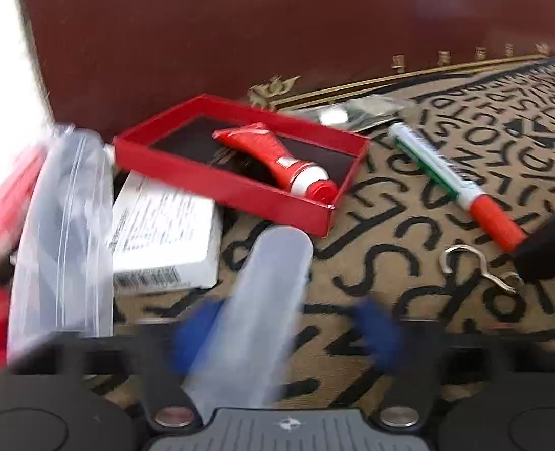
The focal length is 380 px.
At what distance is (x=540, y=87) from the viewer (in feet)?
1.160

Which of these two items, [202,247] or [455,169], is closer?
[202,247]

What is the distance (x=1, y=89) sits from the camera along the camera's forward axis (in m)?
0.214

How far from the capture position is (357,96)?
349 mm

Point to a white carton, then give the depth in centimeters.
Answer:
[164,231], 18.3 centimeters

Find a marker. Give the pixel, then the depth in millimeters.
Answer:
(450,186), 206 millimeters

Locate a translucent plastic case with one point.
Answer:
[273,293]

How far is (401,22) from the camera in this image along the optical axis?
0.335m

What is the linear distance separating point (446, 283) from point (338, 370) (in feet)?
0.214

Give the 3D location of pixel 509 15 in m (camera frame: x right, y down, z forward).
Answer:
(0.328, -0.294, 0.397)

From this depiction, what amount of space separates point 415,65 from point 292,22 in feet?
0.534

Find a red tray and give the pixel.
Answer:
[174,155]

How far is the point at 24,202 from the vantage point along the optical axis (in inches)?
7.18

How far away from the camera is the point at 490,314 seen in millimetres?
138

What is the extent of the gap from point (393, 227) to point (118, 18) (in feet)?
0.766

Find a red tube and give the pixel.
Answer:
(277, 162)

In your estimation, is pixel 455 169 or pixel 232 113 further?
pixel 232 113

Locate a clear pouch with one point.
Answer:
[68,231]

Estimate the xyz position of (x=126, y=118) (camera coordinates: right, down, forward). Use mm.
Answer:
(-117, -82, 267)

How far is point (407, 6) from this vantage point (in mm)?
327

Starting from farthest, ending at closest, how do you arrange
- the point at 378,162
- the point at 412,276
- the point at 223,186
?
the point at 378,162 > the point at 223,186 > the point at 412,276

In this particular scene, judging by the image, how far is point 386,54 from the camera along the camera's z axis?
34.8 centimetres
